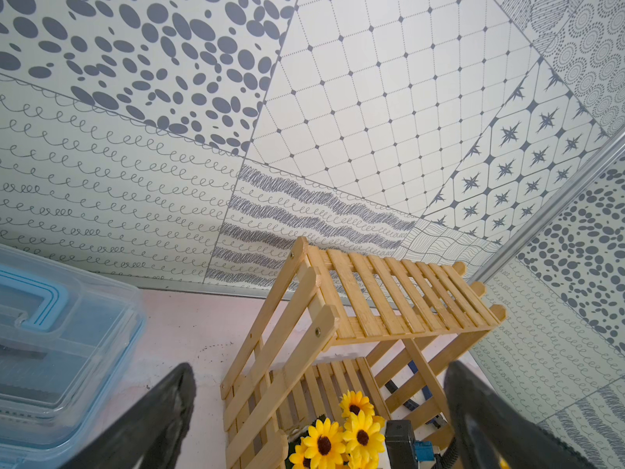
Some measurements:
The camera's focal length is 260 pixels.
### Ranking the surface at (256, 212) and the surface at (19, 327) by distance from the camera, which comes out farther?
the surface at (256, 212)

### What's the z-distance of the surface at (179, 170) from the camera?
399 mm

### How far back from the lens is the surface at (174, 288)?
507 mm

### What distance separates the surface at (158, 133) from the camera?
362 mm

